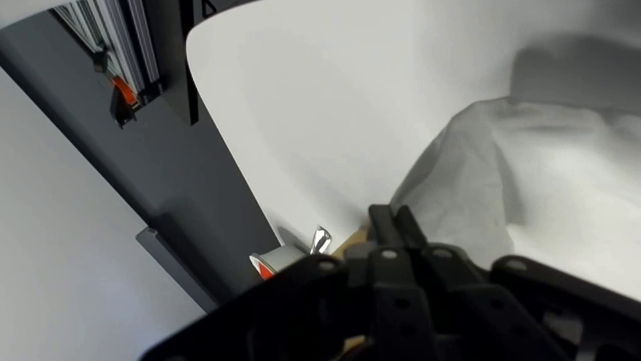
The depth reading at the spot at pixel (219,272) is 237 cm.
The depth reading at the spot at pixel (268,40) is 28 cm.
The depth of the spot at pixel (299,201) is 49 cm.
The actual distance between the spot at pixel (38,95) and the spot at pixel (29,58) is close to 14 cm.
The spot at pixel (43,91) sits 173 cm from the camera.
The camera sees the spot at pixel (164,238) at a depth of 214 cm.
